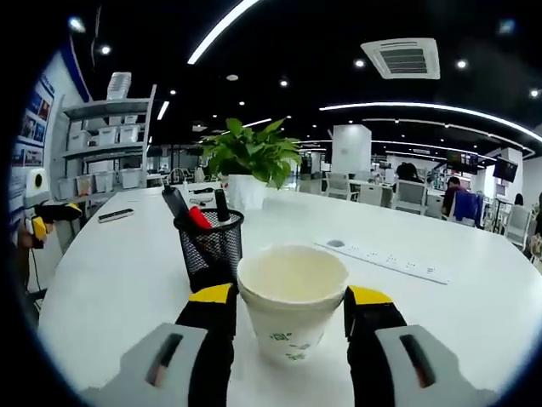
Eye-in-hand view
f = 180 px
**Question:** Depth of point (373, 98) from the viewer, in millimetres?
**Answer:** Somewhere near 2958 mm.

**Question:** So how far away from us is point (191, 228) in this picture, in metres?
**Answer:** 0.172 m.

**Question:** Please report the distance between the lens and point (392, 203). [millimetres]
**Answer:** 2133 mm or so.

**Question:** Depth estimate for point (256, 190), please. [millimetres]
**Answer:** Point (256, 190) sits about 661 mm away.

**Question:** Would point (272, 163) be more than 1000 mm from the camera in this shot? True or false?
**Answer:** false

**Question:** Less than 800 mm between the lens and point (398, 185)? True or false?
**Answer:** false

